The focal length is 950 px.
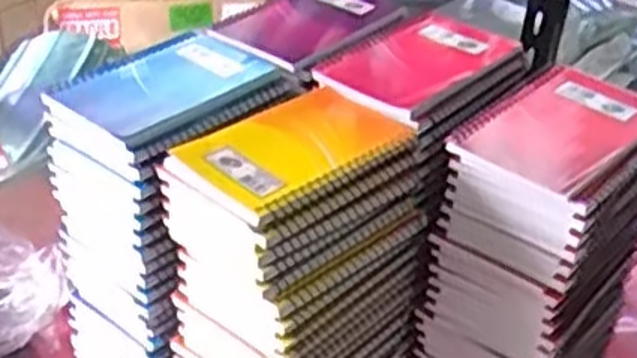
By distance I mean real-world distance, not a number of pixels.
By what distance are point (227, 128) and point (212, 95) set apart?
0.037 metres

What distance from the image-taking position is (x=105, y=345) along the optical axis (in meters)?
0.706

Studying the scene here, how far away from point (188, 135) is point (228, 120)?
1.33 inches

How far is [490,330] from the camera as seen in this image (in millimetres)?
608

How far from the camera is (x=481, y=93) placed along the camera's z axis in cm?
61.6

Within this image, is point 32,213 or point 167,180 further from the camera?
point 32,213

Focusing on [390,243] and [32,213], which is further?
[32,213]

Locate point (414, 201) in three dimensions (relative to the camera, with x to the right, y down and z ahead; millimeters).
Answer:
(61, 14, 610)

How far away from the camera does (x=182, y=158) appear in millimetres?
554

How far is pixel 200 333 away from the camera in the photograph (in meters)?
0.596

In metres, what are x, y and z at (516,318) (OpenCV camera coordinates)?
(0.121, 0.085, 0.589)

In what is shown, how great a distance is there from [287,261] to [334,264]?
0.141 feet

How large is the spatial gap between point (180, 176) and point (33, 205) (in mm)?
408

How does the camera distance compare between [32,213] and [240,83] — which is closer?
[240,83]

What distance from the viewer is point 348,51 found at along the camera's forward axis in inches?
26.05

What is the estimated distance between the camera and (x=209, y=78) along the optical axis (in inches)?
24.26

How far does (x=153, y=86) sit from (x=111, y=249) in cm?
12.5

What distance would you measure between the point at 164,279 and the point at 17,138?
0.433 metres

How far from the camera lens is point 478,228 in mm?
587

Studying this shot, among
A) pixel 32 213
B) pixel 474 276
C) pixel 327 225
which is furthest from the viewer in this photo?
pixel 32 213

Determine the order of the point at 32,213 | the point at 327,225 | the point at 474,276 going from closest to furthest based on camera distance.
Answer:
the point at 327,225 → the point at 474,276 → the point at 32,213

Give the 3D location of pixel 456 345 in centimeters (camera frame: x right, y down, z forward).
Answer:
(9.1, 11.0, 63.7)

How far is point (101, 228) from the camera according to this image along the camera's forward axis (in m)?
0.648
